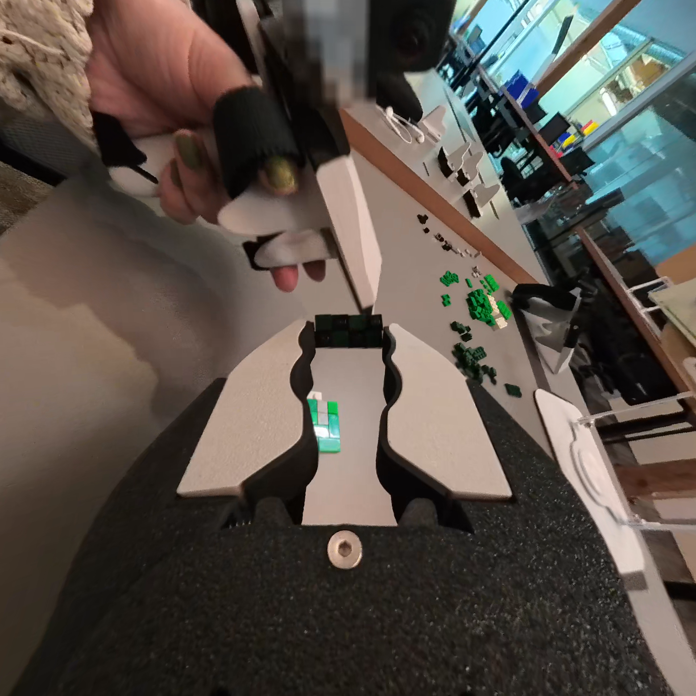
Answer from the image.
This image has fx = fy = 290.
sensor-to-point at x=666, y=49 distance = 4007mm.
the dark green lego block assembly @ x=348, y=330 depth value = 139mm.
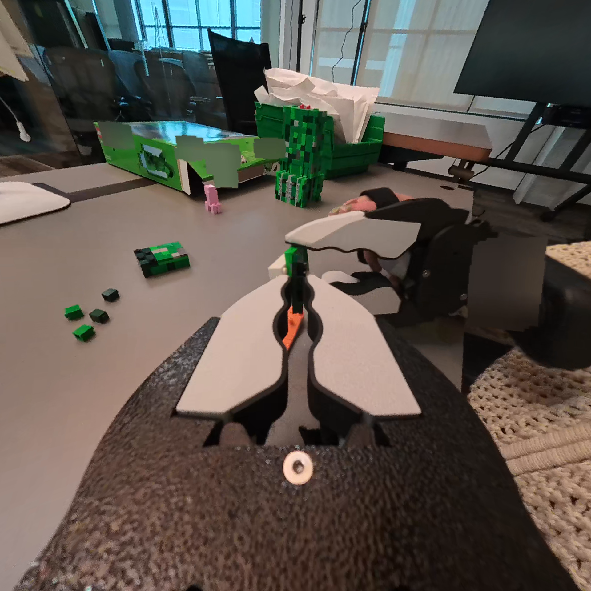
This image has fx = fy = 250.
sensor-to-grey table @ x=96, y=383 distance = 173mm.
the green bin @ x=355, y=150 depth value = 598mm.
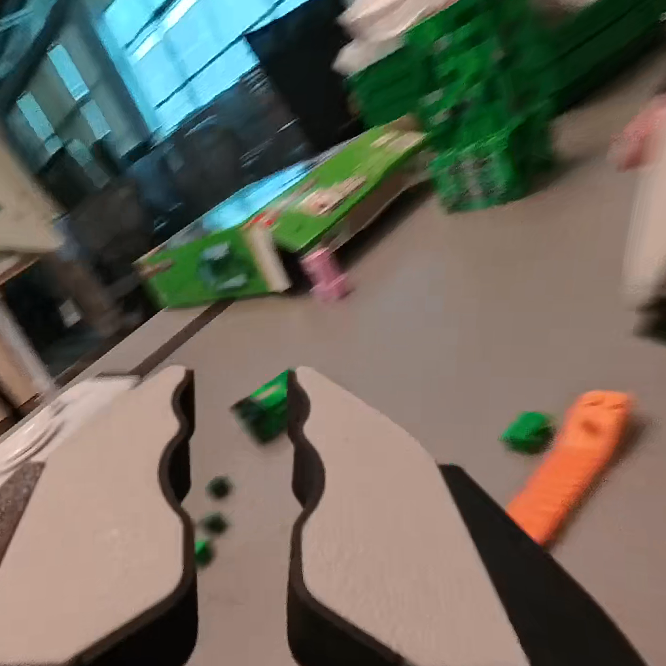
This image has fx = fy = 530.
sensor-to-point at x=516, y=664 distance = 63mm.
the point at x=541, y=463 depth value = 209mm.
